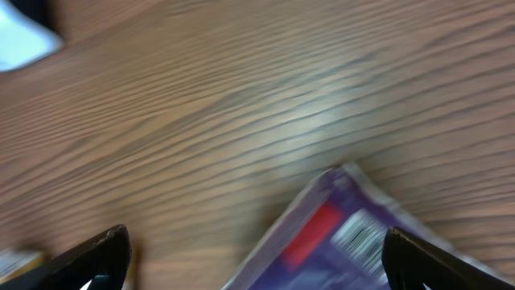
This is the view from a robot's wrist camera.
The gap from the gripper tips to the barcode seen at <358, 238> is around 12 centimeters.
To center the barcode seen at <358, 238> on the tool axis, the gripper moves 7 centimeters right and 7 centimeters down.
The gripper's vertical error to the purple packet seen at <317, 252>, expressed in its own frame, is 8 centimeters down.
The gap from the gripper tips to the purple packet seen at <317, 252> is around 12 centimeters.
